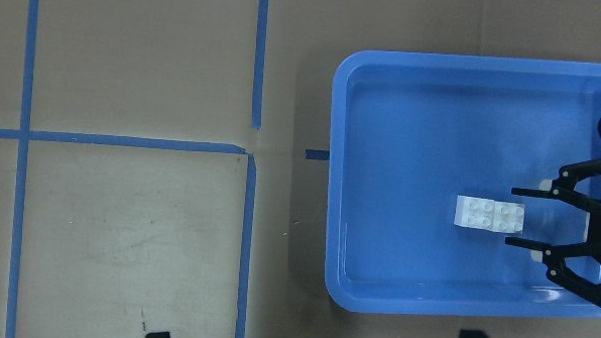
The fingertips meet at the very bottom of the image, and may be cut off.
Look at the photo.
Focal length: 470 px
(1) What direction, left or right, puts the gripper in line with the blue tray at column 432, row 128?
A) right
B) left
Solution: A
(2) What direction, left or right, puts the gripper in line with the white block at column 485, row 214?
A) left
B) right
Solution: B
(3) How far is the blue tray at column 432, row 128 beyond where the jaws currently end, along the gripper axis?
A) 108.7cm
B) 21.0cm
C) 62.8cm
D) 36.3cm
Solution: D
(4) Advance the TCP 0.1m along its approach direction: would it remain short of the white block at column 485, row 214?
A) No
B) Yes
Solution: B
